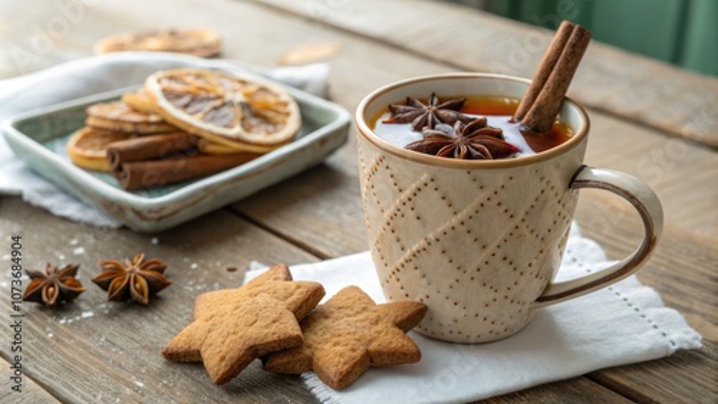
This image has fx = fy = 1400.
1. Please check if the ceramic mug at <483, 217>'s width goes beyond 21 centimeters. (Y/N)
N
2. Please check if the cinnamon stick at <175, 168>'s width goes beyond 2.5 centimeters. (Y/N)
N
3. So how long's the dried orange slice at <226, 108>, in cm? Leave out the unit.
7.6
4. Please determine how far apart the dried orange slice at <226, 108> and the ceramic mug at <483, 217> are. [cm] Leave out the unit.
20.8
5. How long is it, the gingerbread cookie at <352, 338>, in cm? Leave out the unit.
6.1
6. Estimate depth: the star-shaped cookie at <244, 324>. [cm] Leave out the unit.
49.9
